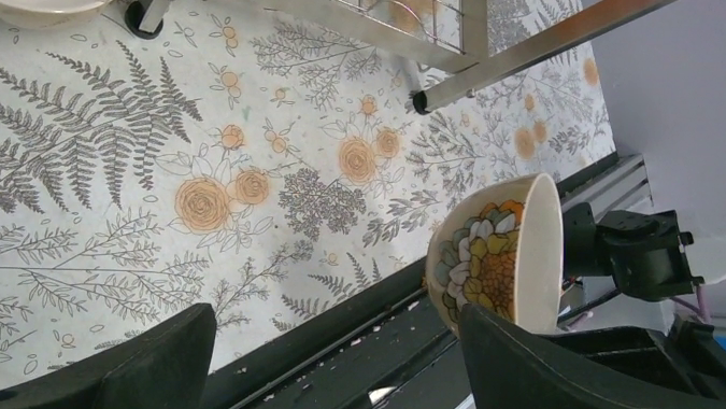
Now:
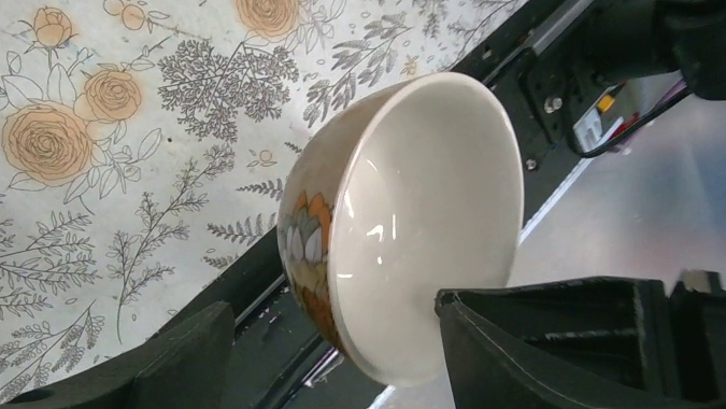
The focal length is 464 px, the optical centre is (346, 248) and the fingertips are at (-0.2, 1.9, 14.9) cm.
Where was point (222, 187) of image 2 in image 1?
[299, 270]
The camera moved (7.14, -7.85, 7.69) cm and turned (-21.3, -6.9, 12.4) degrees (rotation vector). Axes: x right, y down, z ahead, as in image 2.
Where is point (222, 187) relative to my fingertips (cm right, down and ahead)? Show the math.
Match in image 1: (299, 270)
Lens distortion: small
Without the rotation = (299, 270) rotated by (21.3, 6.9, -12.4) degrees = (341, 98)
Parallax in x = 341 - 222 = 119 px
Pixels from centre = 341 - 346 = -5 px
Depth = (focal length * move right - pixels from centre * move ahead) / parallax = (464 * 7.14 - (-5) * 7.69) / 119 = (3312.96 - (-38.45)) / 119 = 3351.41 / 119 = 28.2 cm
Right of the camera = (x - centre x) * depth / focal length = (222 - 346) * 28.2 / 464 = -7.5 cm
Down from the camera = (y - centre y) * depth / focal length = (187 - 248) * 28.2 / 464 = -3.7 cm
From the fingertips = (right, down, depth) - fingertips = (-7.5, -3.7, 28.2) - (-0.2, 1.9, 14.9) = (-7.3, -5.6, 13.3) cm
Between the fingers? no
